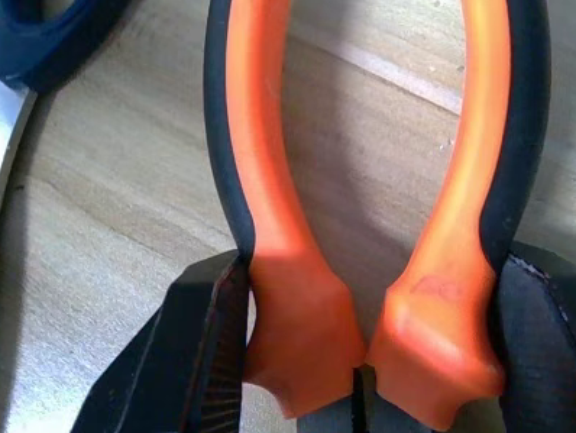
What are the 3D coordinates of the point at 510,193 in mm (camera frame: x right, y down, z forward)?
(32, -3, 82)

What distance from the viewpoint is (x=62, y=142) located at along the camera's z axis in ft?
0.429

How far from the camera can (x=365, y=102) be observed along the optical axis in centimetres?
11.6

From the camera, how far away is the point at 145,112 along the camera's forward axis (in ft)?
0.421

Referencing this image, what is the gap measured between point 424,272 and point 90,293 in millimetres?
73

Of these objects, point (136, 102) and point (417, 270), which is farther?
point (136, 102)

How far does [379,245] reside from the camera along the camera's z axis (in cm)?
11.0

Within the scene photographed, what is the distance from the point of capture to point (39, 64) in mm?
128

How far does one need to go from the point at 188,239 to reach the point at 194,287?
45 mm

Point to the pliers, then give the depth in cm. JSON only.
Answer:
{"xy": [267, 139], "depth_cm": 9.5}

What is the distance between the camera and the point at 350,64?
119 millimetres

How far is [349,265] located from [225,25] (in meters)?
0.049

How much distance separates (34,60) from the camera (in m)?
0.128

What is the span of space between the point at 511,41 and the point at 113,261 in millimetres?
88

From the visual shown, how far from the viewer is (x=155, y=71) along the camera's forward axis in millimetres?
130

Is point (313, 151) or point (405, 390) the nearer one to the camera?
point (405, 390)

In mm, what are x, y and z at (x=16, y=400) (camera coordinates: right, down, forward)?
(-56, 38, 119)
